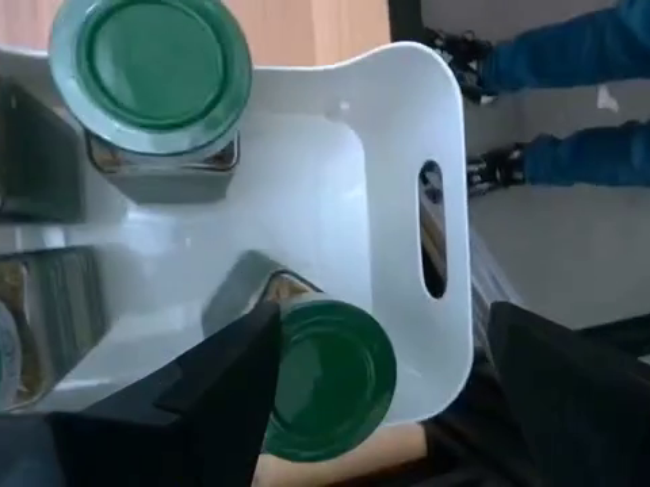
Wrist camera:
So how far away from us is the corner jar at pixel column 328, row 379 in this picture, in cm? Round it. Digits only.
11
Taking the spot at column 156, row 65 as the closer one, how much farther is the spot at column 463, row 325, in cm? Round it. Digits only.
7
What's the as-the-crow-flies distance from the corner jar at pixel column 328, row 379 to the spot at column 463, row 325, in cm? Round it. Digits only.
8
Given the spot at column 266, row 338 and the spot at column 421, row 436, return the one closer to the camera.
spot at column 266, row 338
How far is it from the spot at column 458, row 286 over to the spot at column 421, row 436, in cm? Round it. Digits only.
12
